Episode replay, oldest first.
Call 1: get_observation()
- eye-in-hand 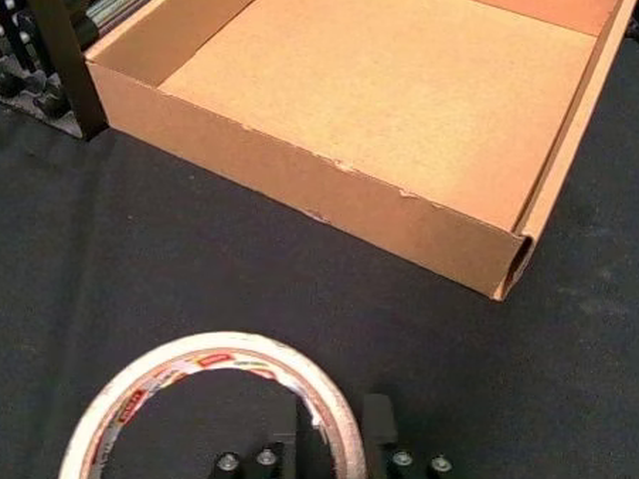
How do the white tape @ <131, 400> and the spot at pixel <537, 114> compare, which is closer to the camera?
Of the white tape @ <131, 400> and the spot at pixel <537, 114>, nearest the camera position is the white tape @ <131, 400>.
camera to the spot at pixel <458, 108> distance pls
Seen from the camera, the spot at pixel <458, 108> lies at a depth of 27.6 cm.
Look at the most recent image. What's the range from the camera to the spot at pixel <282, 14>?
The spot at pixel <282, 14> appears at a camera distance of 32.4 cm.
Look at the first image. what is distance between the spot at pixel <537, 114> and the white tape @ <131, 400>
The actual distance between the spot at pixel <537, 114> and the white tape @ <131, 400> is close to 22.4 cm.
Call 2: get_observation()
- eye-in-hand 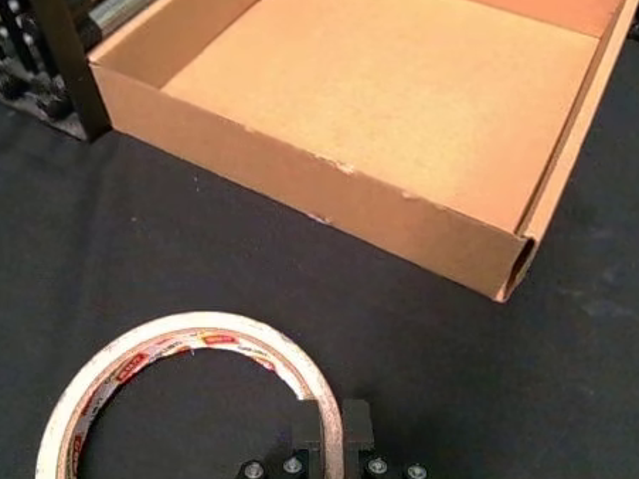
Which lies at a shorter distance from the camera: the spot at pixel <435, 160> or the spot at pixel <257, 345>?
Of the spot at pixel <257, 345> and the spot at pixel <435, 160>, the one nearer the lens is the spot at pixel <257, 345>.
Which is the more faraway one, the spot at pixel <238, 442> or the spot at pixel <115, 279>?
Out of the spot at pixel <238, 442> and the spot at pixel <115, 279>, the one further from the camera is the spot at pixel <115, 279>.
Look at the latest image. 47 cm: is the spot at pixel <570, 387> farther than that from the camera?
no
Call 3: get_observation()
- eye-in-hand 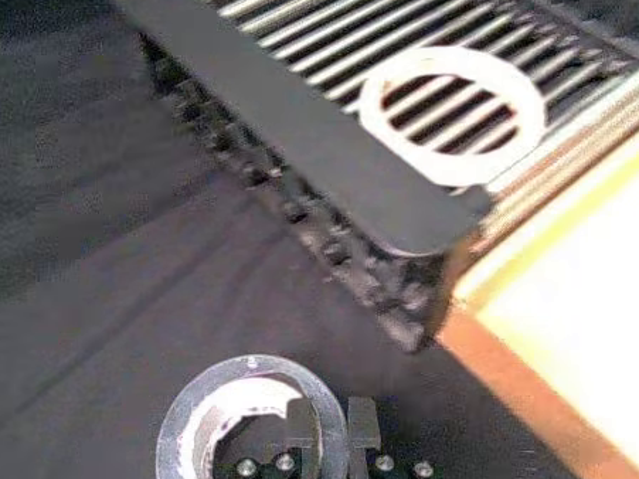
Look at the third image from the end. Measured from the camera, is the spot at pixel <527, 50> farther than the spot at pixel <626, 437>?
yes
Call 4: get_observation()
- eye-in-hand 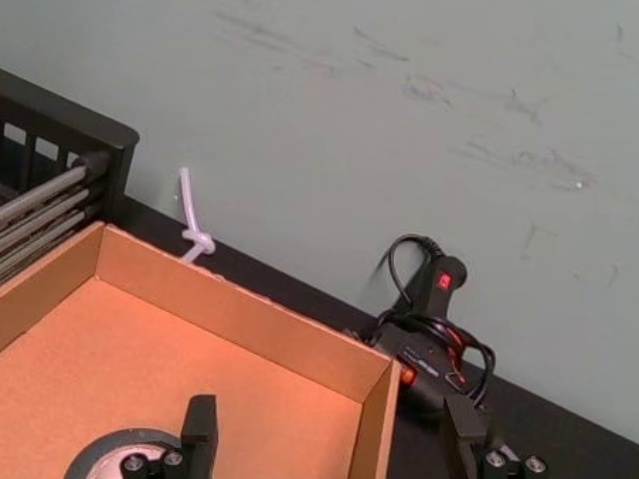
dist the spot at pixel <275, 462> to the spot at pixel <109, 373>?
The spot at pixel <109, 373> lies at a distance from the spot at pixel <275, 462> of about 9.8 cm.
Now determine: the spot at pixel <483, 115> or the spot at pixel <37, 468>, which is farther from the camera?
Checking the spot at pixel <483, 115> against the spot at pixel <37, 468>, the farther from the camera turns out to be the spot at pixel <483, 115>.
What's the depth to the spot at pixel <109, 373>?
The estimated depth of the spot at pixel <109, 373> from the camera is 29.1 cm.
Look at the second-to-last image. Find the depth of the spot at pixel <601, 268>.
The range from the camera to the spot at pixel <601, 268> is 25.4 cm.
